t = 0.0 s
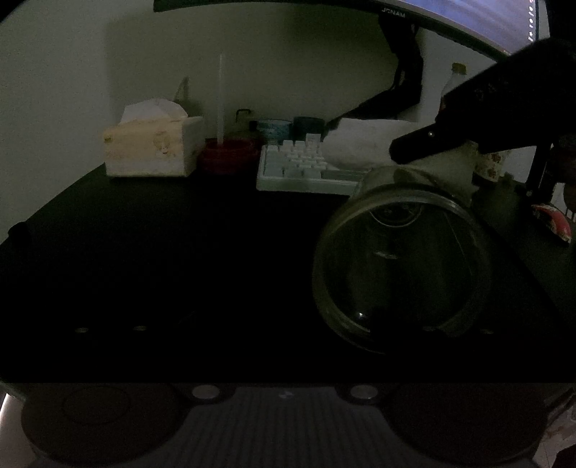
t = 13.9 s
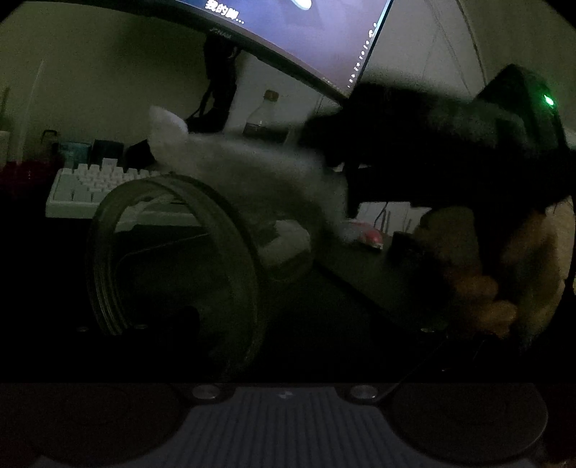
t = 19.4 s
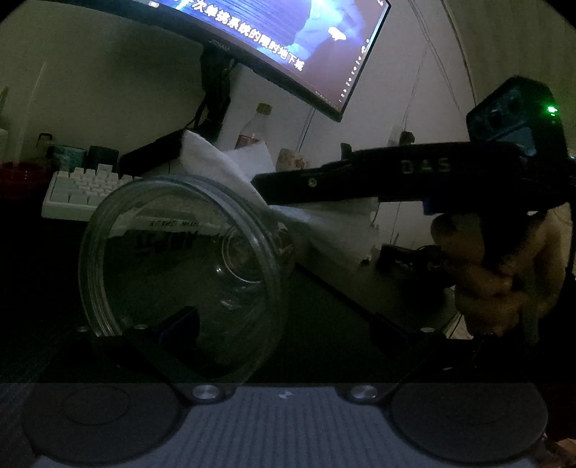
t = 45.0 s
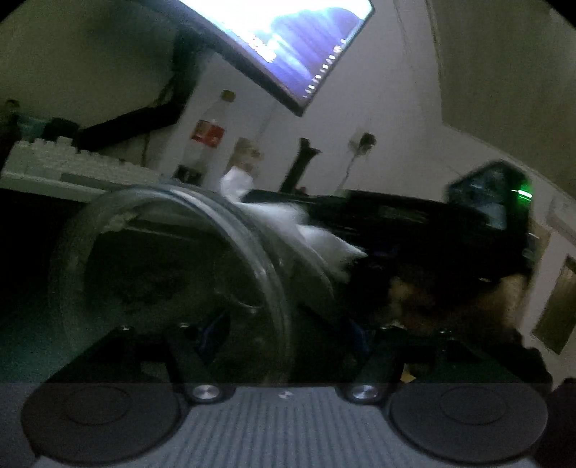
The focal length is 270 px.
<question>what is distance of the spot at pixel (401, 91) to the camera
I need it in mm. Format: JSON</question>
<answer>{"result_mm": 1222}</answer>
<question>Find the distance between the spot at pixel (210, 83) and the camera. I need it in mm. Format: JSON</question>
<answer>{"result_mm": 554}</answer>
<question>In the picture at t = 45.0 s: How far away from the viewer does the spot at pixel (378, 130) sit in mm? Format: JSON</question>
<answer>{"result_mm": 1267}</answer>
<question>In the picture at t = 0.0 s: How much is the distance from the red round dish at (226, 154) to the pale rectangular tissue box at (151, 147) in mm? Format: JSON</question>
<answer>{"result_mm": 105}</answer>
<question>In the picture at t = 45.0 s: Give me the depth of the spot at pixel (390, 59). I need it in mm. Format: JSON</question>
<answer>{"result_mm": 1002}</answer>
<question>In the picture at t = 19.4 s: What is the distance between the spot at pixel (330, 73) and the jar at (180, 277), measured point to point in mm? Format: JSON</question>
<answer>{"result_mm": 451}</answer>
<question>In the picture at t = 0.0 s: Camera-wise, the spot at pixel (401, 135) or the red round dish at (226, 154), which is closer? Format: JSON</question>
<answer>{"result": "spot at pixel (401, 135)"}</answer>
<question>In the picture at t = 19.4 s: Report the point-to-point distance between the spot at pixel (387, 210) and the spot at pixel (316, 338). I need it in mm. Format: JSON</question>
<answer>{"result_mm": 1106}</answer>
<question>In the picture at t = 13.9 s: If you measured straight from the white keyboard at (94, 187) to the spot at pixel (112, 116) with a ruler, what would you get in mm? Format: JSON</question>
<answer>{"result_mm": 281}</answer>
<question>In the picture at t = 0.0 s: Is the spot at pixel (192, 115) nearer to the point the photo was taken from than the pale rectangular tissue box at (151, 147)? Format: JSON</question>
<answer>{"result": false}</answer>
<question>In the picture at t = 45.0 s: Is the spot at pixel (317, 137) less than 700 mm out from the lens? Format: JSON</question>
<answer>{"result": false}</answer>
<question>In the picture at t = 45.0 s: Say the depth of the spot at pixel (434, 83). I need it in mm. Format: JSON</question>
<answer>{"result_mm": 1491}</answer>
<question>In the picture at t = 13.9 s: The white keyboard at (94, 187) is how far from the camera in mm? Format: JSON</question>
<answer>{"result_mm": 246}</answer>
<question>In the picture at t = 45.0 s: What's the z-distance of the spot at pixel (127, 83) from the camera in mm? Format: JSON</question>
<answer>{"result_mm": 410}</answer>
